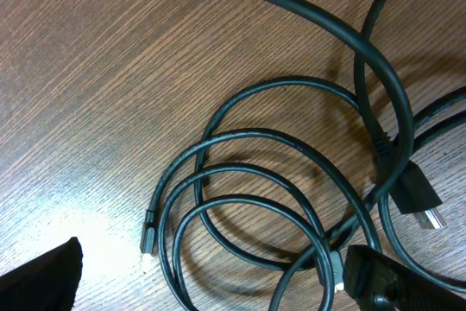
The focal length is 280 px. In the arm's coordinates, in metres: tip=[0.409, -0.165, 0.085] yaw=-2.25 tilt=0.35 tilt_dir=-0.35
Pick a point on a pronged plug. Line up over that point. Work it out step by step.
Pronged plug: pixel (420, 206)
Where the gripper would land: (233, 199)
Error right in the picture: about 0.090 m
Error up in the picture: about 0.007 m, ignoring height (the point only appears below the landing spot because of the viewpoint)
Picture right, in the arm's axes = (cos(yaw), sin(yaw)) = (cos(-2.25), sin(-2.25)) = (-0.628, -0.778)
Picture up, in the arm's axes = (-sin(yaw), cos(yaw)) = (0.778, -0.628)
Move = error right * picture right + error up * picture up = 0.090 * (-0.628, -0.778) + 0.007 * (0.778, -0.628) = (-0.051, -0.074) m
New position = tip + move = (0.409, -0.165) + (-0.051, -0.074) = (0.358, -0.239) m
Length of the move = sqrt((-0.051)^2 + (-0.074)^2) = 0.090 m
Lined up already (within 0.02 m)? 0.090 >= 0.02, so no
